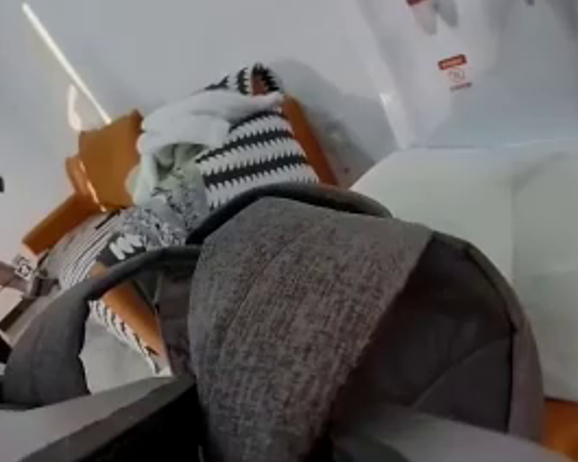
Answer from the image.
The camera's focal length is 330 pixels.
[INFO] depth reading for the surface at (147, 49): 92.8 cm
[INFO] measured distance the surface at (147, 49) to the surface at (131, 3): 16.0 cm
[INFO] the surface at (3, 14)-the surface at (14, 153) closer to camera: The surface at (3, 14)
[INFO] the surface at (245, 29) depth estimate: 74.5 cm
